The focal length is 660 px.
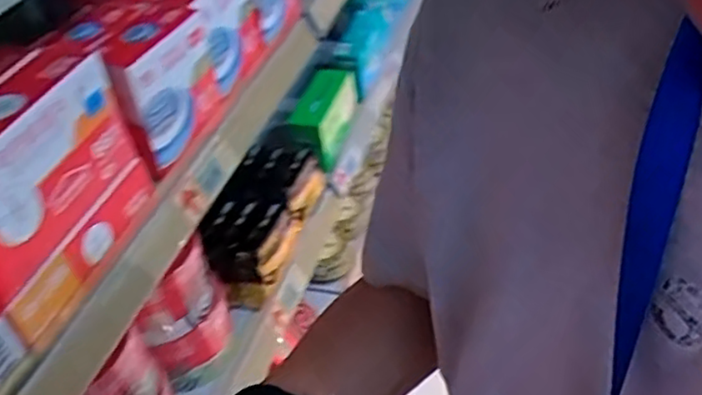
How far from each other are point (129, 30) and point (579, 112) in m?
0.480

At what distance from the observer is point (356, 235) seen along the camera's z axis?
135.9cm

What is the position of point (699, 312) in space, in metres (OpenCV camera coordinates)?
(0.114, 0.038, 0.217)

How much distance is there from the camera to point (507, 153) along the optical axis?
0.286 m

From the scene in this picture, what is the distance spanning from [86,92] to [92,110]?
18 mm

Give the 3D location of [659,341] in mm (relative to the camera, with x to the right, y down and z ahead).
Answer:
(108, 51, 233)

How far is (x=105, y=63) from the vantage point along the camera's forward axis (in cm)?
52.8

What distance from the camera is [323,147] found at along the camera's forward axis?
106.7cm

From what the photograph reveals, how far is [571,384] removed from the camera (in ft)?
0.932

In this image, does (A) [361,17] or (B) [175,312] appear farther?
(A) [361,17]

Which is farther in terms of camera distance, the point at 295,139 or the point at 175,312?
the point at 295,139

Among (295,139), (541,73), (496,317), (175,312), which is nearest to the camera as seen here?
(541,73)

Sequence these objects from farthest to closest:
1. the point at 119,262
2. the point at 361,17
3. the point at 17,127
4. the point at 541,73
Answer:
the point at 361,17, the point at 119,262, the point at 17,127, the point at 541,73

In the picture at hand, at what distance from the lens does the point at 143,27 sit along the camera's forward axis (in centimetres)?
61.3

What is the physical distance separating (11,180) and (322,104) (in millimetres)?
664

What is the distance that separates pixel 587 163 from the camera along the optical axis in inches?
9.67

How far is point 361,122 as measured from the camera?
47.45 inches

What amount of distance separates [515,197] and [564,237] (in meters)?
0.031

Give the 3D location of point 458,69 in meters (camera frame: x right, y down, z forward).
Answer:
(0.049, -0.058, 0.301)

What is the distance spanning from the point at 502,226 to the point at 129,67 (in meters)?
0.378

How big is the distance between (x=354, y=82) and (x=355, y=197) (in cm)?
29.5

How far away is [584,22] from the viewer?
0.796 feet

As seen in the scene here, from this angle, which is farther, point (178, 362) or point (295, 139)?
point (295, 139)
